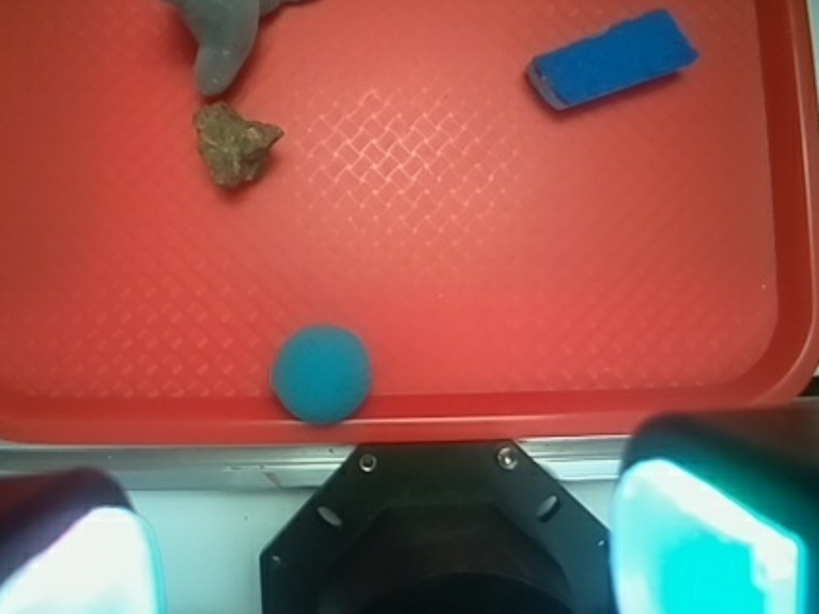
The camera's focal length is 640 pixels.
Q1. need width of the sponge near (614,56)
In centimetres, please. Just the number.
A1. 2.8

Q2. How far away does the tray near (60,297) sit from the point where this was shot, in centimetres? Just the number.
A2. 28.5

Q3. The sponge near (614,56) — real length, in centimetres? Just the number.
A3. 7.4

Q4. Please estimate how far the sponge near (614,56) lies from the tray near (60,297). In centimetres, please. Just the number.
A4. 27.4

